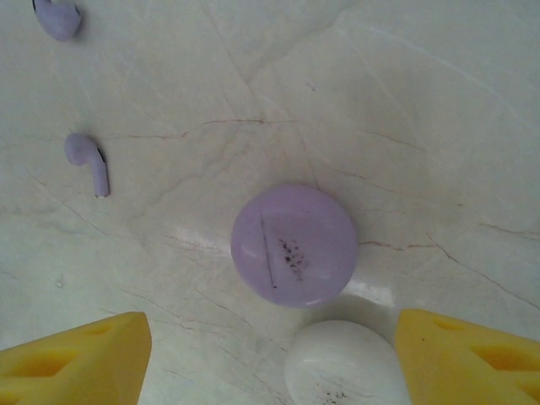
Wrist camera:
(1) Is the gap between the camera and the round purple charging case at (x=294, y=245) smaller than 9 inches? (yes/no)
Solution: yes
(2) Is the gap between the camera and the spot at (x=502, y=339) smaller than 5.2 inches? (yes/no)
Solution: yes
(3) Is the gap between the camera and the spot at (x=186, y=230) smaller than 10 inches? (yes/no)
Solution: yes
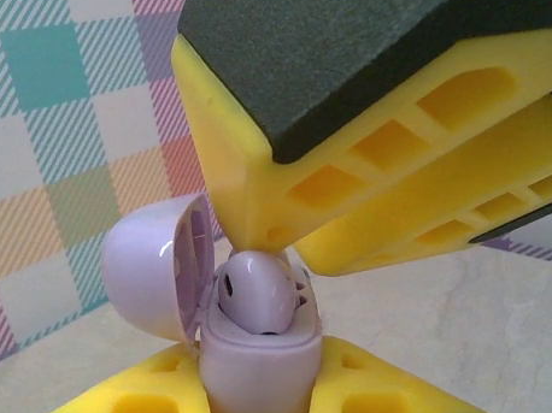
(4) Is the gap between the camera and the spot at (x=348, y=354) smaller than 1 inch? (yes/no)
Solution: no
(5) Is the gap between the camera and the spot at (x=115, y=334) smaller than 10 inches? (yes/no)
Solution: no
(6) Is the gap between the camera and the spot at (x=404, y=396) smaller than 2 inches? (yes/no)
Solution: no
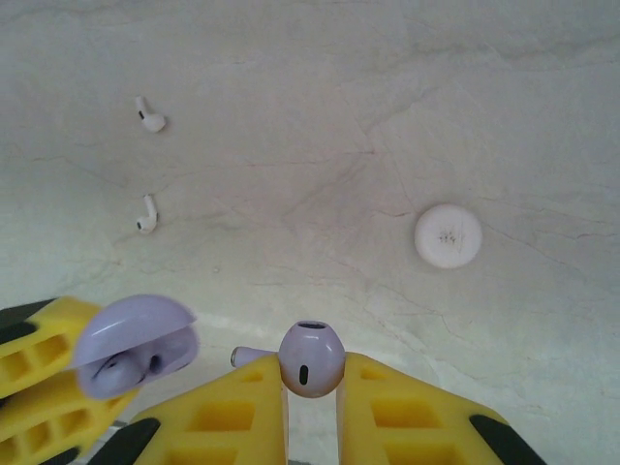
(7) Is the gap between the camera and the open case at (x=136, y=344) smaller than 8.5 inches? (yes/no)
Solution: yes
(8) Is the gap between the camera and the small white round disc at (x=447, y=235) smaller than 5 inches? (yes/no)
Solution: no
(9) Is the gap between the camera and the spot at (x=326, y=235) smaller than 20 inches? (yes/no)
Solution: yes
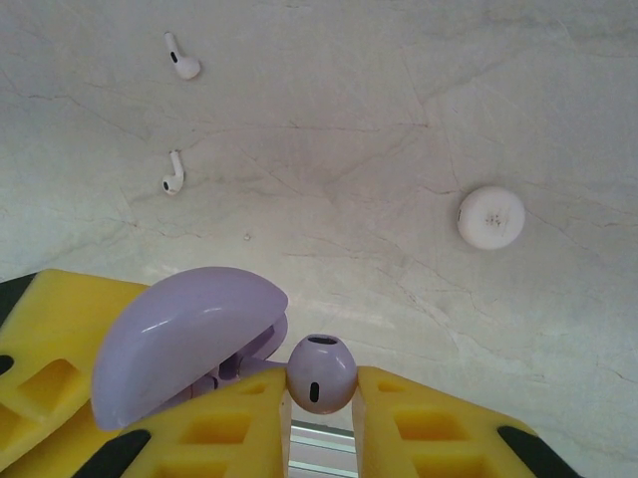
(10) Is the gap between the camera and the disc at (x=490, y=215) smaller than 5 inches? (yes/no)
Solution: no
(11) Is the gap between the camera and the spot at (x=356, y=267) smaller than 6 inches? (yes/no)
Solution: no
(12) Is the gap between the camera and the spot at (x=50, y=28) smaller than 6 inches? (yes/no)
Solution: no
